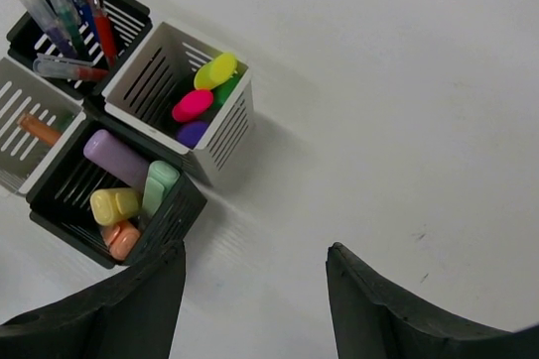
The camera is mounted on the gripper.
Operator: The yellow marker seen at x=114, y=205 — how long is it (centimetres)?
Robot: About 3.4 centimeters.
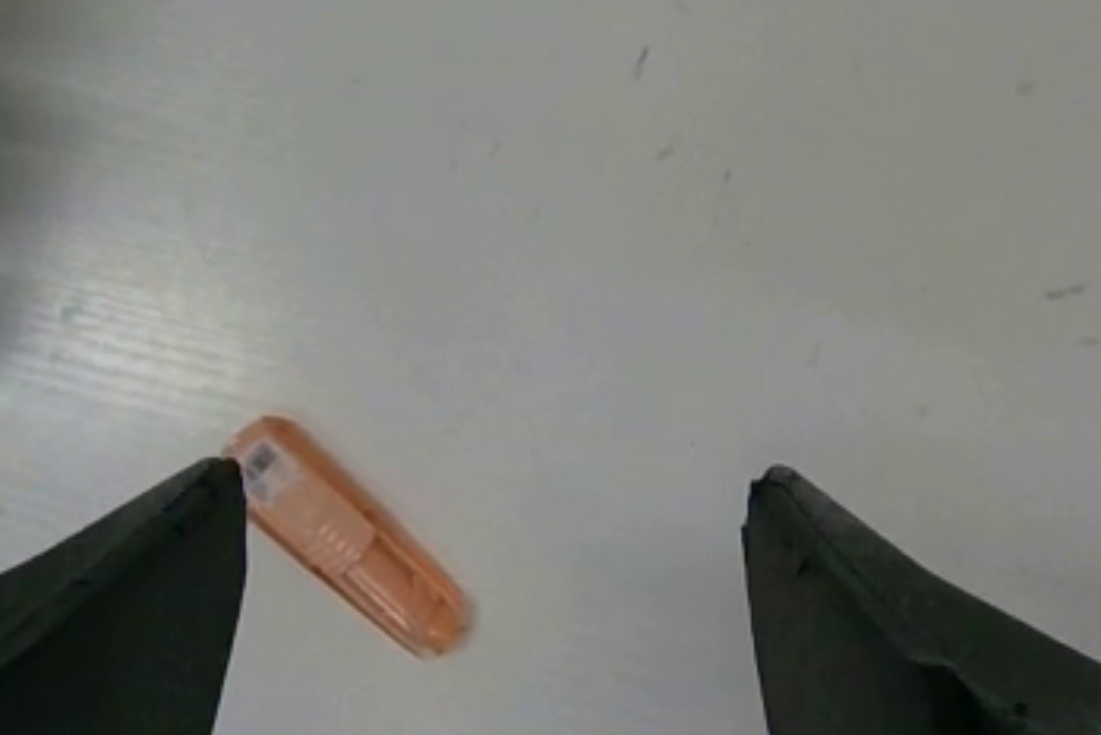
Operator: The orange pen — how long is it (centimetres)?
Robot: About 8.5 centimeters.
